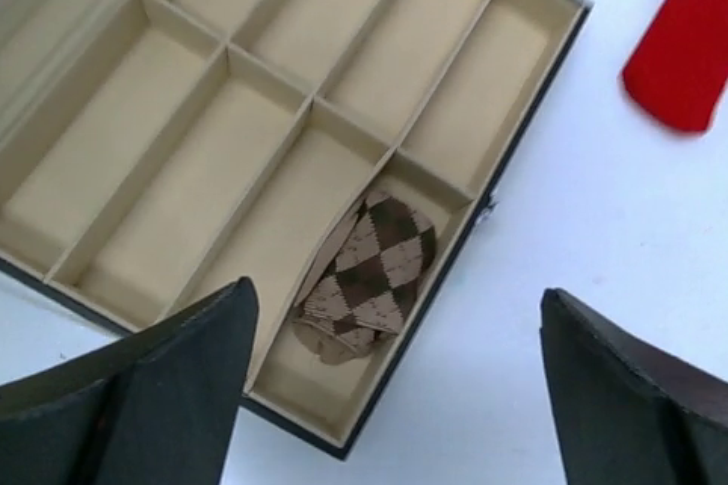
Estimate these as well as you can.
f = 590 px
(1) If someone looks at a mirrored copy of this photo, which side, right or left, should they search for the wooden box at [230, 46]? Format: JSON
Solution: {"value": "right"}
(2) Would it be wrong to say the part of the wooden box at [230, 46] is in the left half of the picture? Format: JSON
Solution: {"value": "no"}
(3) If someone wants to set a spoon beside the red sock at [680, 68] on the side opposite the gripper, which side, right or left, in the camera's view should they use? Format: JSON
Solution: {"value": "right"}
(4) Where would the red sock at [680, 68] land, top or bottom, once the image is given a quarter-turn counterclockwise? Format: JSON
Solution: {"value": "top"}
